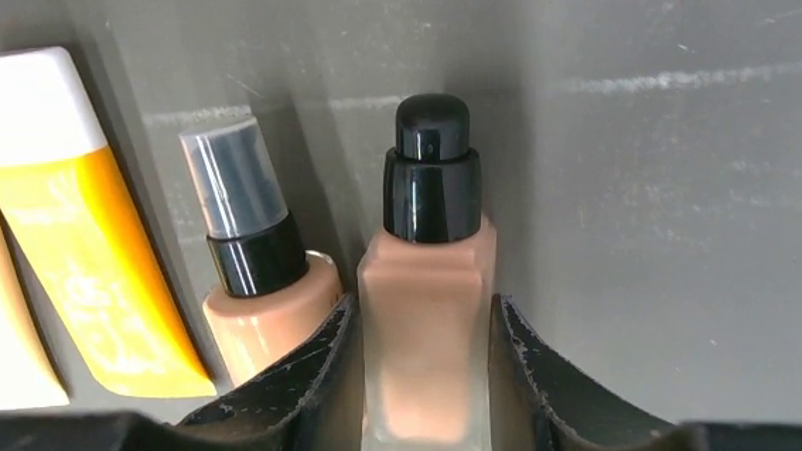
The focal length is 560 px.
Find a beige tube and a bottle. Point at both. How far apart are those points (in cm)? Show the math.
Beige tube: at (26, 382), depth ≈ 19.8 cm
Bottle: at (427, 267), depth ≈ 13.0 cm
Gap in the image plane ≈ 15.5 cm
Depth gap = 19.8 − 13.0 = 6.8 cm
Total distance = √(gap in the image plane² + depth gap²) = √(15.5² + 6.8²) = 16.9 cm
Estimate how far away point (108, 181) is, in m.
0.15
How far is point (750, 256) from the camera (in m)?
0.15
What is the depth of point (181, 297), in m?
0.18
